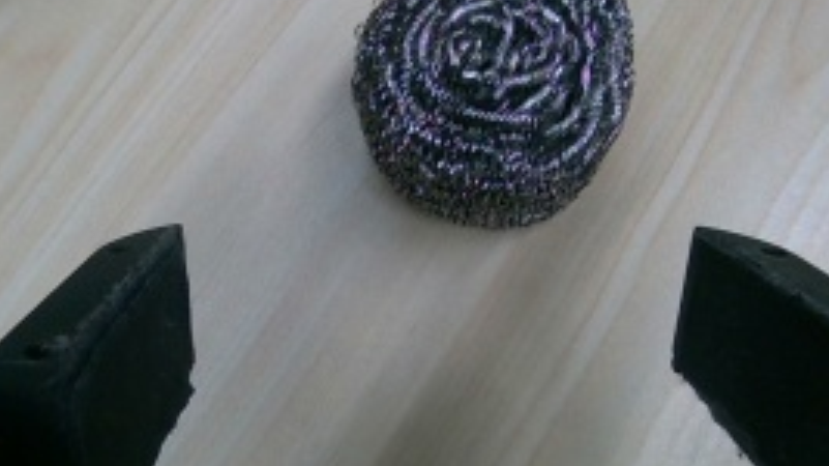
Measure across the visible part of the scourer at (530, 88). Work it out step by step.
Real size ≈ 5.6 cm
Opposite edges: (352, 88), (631, 88)
Apparent size = 631 − 352 = 279 px
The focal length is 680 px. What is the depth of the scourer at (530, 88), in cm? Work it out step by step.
Distance = focal length × real size ÷ apparent size = 680 × 5.6 ÷ 279 = 13.6 cm
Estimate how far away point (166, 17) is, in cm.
18.7
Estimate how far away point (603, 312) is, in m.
0.154
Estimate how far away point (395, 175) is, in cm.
14.6
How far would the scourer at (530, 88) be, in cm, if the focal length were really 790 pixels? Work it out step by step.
Distance = focal length × real size ÷ apparent size = 790 × 5.6 ÷ 279 = 15.9 cm
